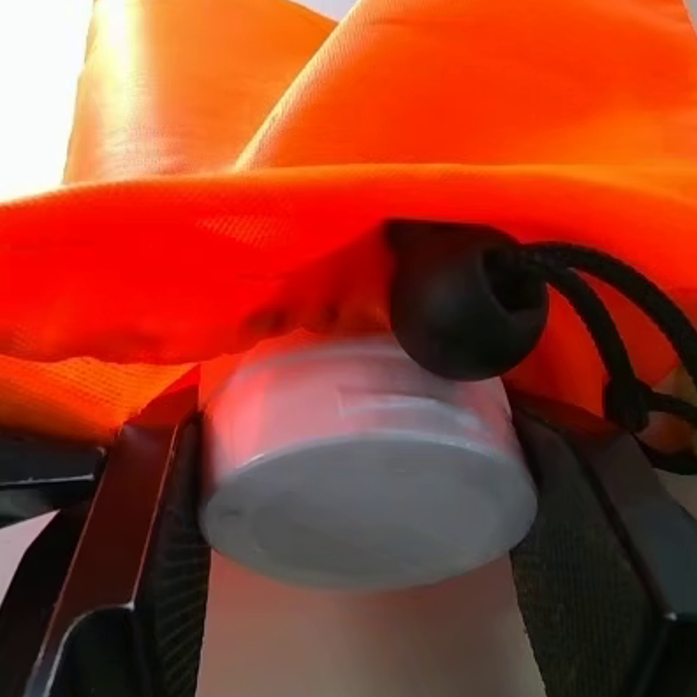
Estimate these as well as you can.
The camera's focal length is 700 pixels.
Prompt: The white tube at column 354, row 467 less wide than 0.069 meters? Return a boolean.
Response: true

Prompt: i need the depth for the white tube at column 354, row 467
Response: about 71 millimeters

